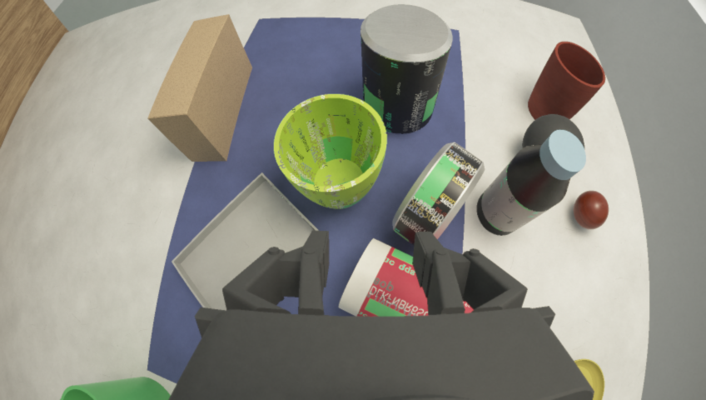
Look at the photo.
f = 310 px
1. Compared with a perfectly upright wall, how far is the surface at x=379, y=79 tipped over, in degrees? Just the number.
0
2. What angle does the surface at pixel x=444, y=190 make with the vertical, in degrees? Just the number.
74
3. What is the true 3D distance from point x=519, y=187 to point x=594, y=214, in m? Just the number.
0.124
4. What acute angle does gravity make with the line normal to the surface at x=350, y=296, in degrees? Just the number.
38
